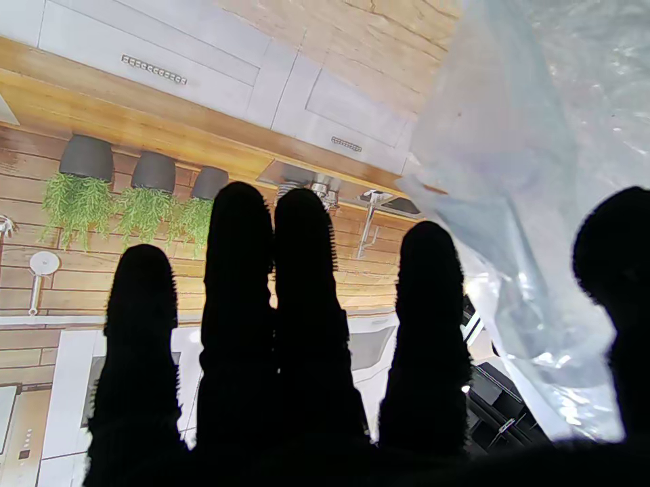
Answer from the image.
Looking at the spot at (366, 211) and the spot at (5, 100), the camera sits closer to the spot at (5, 100).
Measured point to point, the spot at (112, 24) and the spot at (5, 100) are 14.3 centimeters apart.
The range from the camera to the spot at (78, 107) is 42.1 centimeters.
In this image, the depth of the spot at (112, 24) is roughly 40.0 centimeters.
